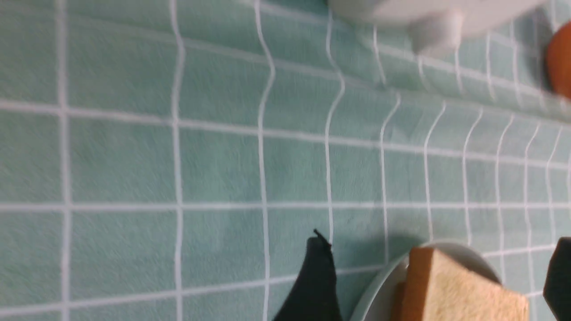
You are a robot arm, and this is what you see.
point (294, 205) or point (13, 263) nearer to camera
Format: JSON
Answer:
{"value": "point (13, 263)"}
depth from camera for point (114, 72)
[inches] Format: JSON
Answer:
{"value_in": 6.6}
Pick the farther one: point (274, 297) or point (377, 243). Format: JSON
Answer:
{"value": "point (377, 243)"}
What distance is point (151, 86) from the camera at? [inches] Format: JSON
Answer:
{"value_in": 7.0}
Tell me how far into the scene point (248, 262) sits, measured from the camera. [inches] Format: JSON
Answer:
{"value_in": 8.0}
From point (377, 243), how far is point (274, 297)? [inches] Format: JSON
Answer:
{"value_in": 3.3}
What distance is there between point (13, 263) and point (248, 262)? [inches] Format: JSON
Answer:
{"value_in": 3.9}
